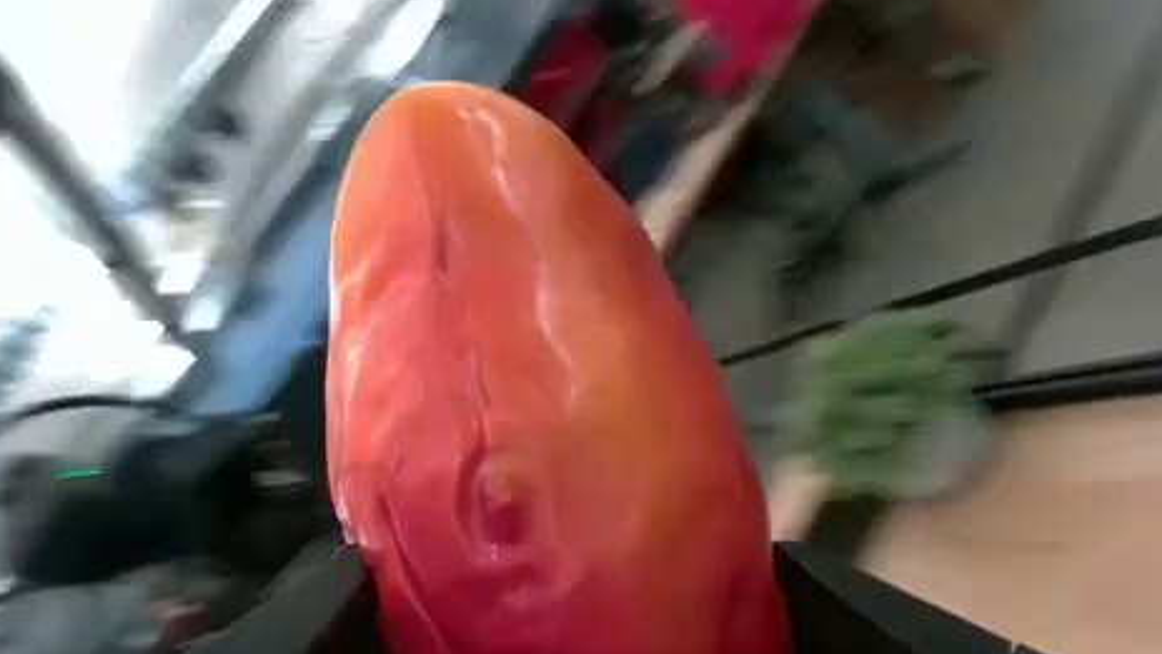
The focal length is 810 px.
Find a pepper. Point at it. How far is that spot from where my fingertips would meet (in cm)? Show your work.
Where the fingertips would meet: pixel (572, 573), depth ~ 10.9 cm
Pepper: pixel (554, 484), depth ~ 8.6 cm
Ahead = object depth - fingertip depth = 8.6 - 10.9 = -2.3 cm
Right of the fingertips ~ -0.4 cm
Down from the fingertips ~ -1.3 cm
Total distance = sqrt(ahead**2 + right**2 + down**2) = sqrt((-2.3)**2 + (-0.4)**2 + (-1.3)**2) = 2.7 cm
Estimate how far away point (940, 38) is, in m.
3.00
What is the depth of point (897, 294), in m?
2.62
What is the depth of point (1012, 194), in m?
2.36
